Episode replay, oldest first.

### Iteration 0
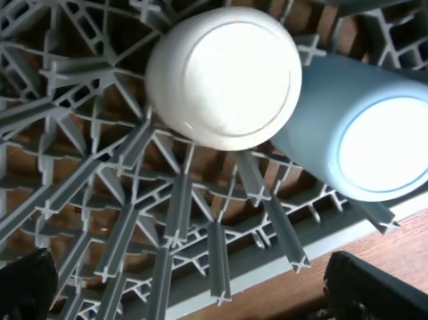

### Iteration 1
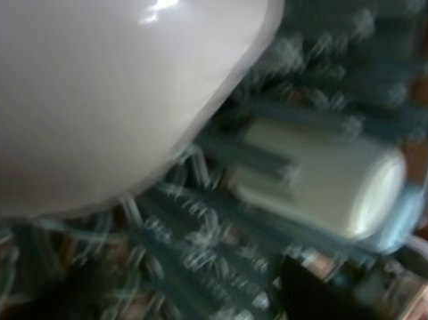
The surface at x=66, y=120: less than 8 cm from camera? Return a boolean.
False
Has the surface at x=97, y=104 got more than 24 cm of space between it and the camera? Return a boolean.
False
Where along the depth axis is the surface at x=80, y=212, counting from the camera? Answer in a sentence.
The depth is 13.8 cm.
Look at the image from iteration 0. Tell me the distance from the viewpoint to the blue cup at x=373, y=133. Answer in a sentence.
That's 12.7 cm.
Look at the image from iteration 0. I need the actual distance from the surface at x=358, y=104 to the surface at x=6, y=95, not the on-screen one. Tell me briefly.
Roughly 21.4 cm.
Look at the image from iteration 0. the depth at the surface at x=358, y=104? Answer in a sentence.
It's about 12.4 cm away.
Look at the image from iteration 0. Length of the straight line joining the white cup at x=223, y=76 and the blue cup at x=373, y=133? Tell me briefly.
6.8 cm
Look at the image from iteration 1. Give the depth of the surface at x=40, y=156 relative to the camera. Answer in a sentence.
Its depth is about 11.6 cm.
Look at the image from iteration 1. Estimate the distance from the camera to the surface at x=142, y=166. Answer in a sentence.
I'd say 15.1 cm.
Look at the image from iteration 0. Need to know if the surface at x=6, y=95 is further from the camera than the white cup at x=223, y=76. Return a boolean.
True
